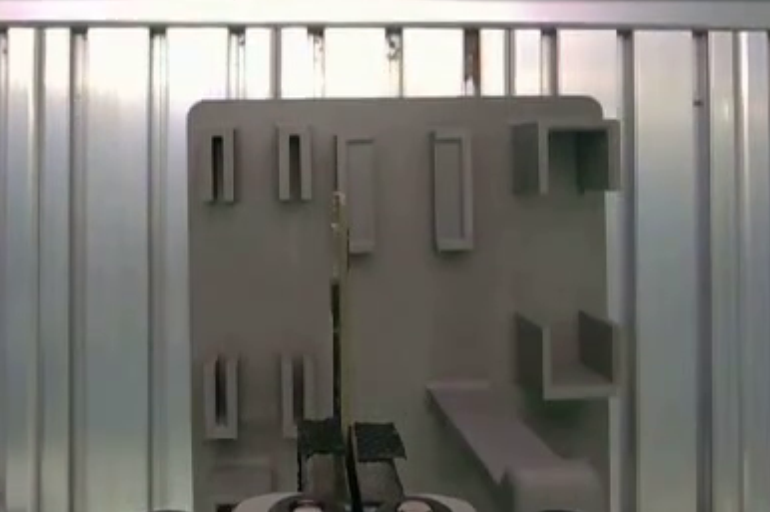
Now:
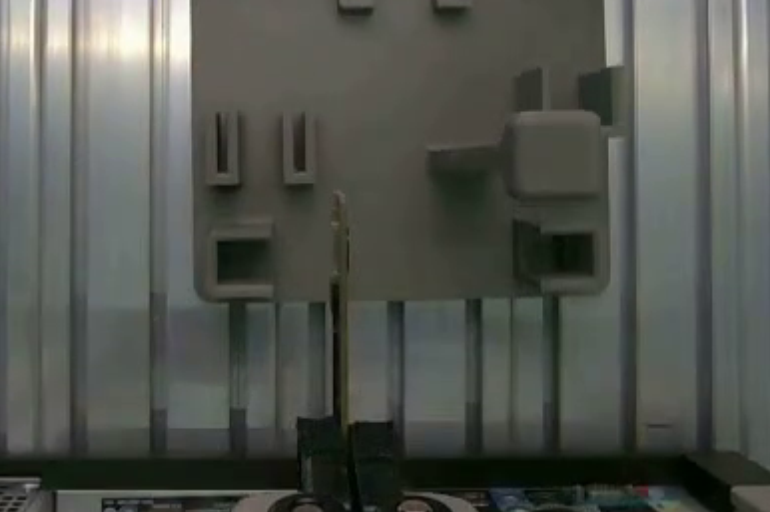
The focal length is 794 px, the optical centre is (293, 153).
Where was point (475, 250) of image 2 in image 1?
[474, 485]
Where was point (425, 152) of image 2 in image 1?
[424, 390]
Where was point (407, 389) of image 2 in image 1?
out of view
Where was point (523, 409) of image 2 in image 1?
out of view
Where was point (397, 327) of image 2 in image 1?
out of view
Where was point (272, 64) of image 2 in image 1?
[270, 301]
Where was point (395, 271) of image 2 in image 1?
hidden
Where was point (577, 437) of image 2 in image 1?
out of view
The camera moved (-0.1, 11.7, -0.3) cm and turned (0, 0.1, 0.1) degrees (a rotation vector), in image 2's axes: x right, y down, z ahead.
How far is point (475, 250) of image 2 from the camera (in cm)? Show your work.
Same point in image 1: (474, 485)
Lens distortion: small
Corrected for the turn = (474, 485) rotated by (0, -0.1, -0.1) degrees = (473, 485)
Disparity in y = 485 - 250 = 235 px
Pixels from centre = 485 - 153 = 332 px
Depth = (focal length × move down - pixels from centre × move ahead) / disparity = (794 × 11.7 - 332 × (-0.3)) / 235 = (9289.8 - (-99.6)) / 235 = 9389.4 / 235 = 40.0 cm
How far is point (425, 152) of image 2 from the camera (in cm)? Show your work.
Same point in image 1: (424, 390)
Lens distortion: small
Corrected for the turn = (424, 390) rotated by (0, -0.1, -0.1) degrees = (423, 390)
Disparity in y = 390 - 152 = 238 px
Pixels from centre = 390 - 153 = 237 px
Depth = (focal length × move down - pixels from centre × move ahead) / disparity = (794 × 11.7 - 237 × (-0.3)) / 238 = (9289.8 - (-71.1)) / 238 = 9360.9 / 238 = 39.3 cm
